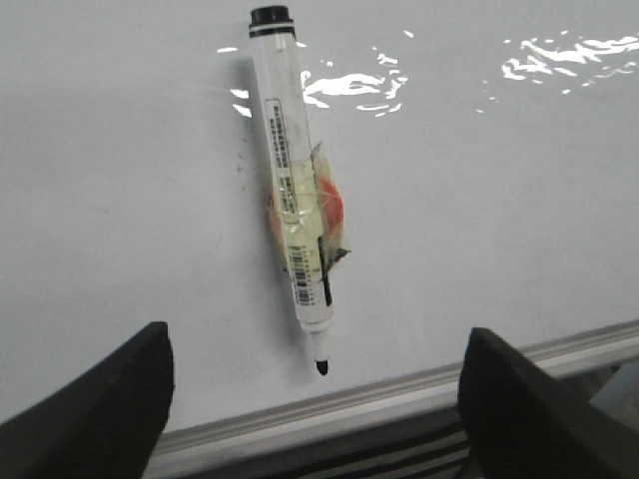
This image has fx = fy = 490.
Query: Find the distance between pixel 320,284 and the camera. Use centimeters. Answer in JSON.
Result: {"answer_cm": 18.2}
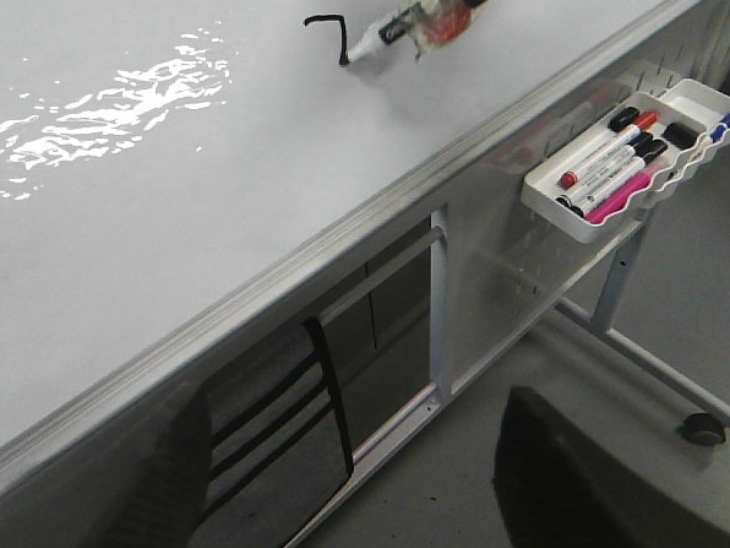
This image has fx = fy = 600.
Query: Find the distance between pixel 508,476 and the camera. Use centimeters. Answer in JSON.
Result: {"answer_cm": 10.9}
